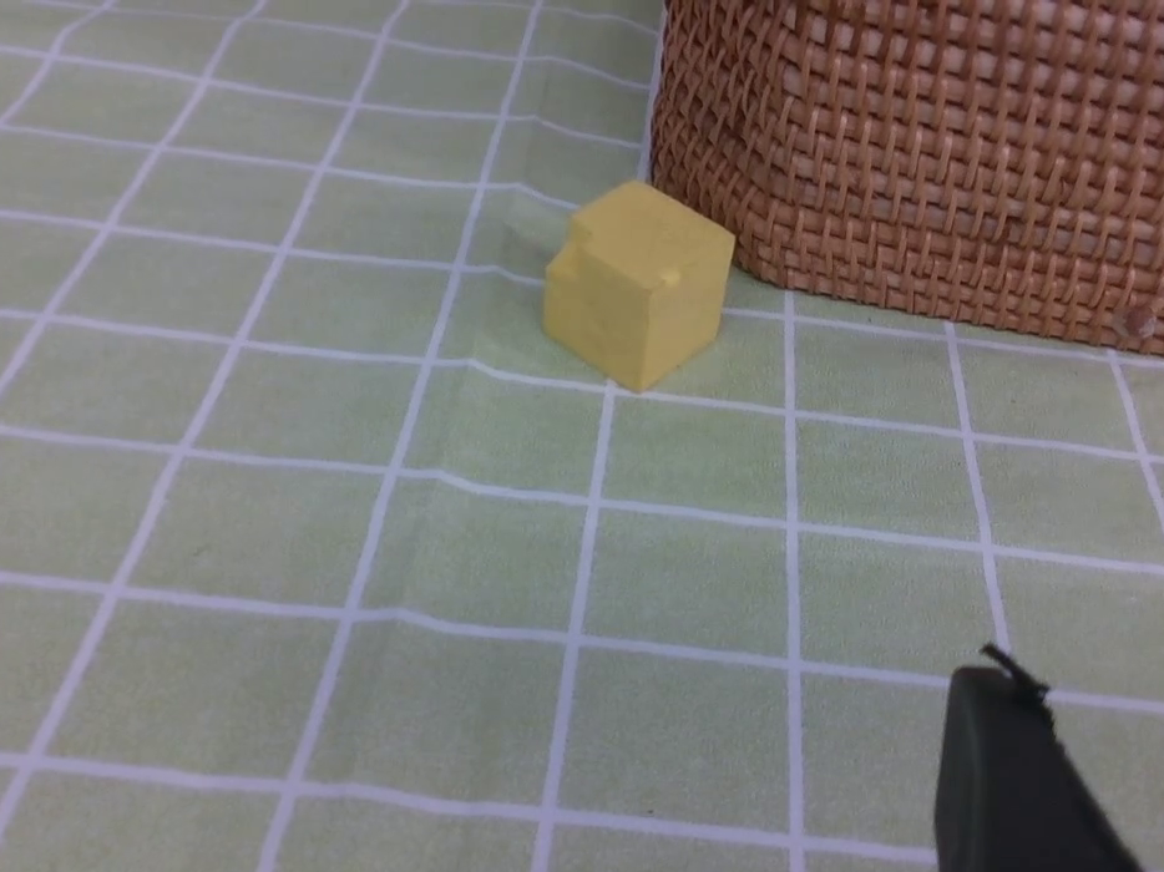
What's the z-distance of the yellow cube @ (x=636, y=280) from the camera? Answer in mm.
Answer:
275 mm.
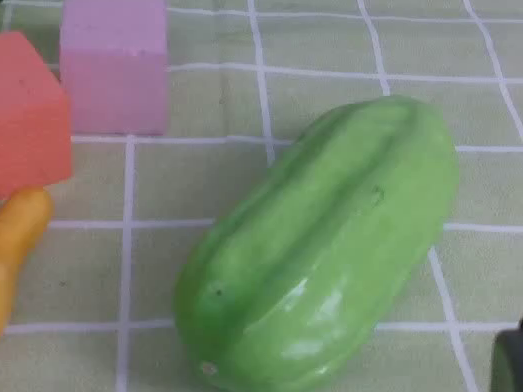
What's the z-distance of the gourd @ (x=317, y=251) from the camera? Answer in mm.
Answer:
224 mm.
